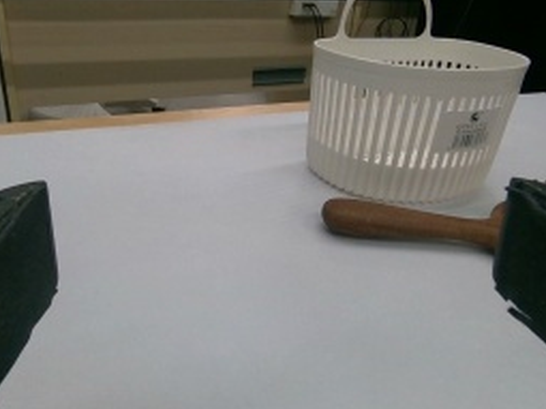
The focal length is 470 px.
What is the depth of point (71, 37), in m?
1.37
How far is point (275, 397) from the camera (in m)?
0.19
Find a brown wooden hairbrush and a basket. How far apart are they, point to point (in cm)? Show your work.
Brown wooden hairbrush: at (358, 217), depth ≈ 28.9 cm
Basket: at (412, 95), depth ≈ 29.9 cm
Gap across the image ≈ 8.6 cm
Depth gap = 29.9 − 28.9 = 1.0 cm
Total distance = √(gap across the image² + depth gap²) = √(8.6² + 1.0²) = 8.7 cm
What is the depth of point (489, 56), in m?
0.38
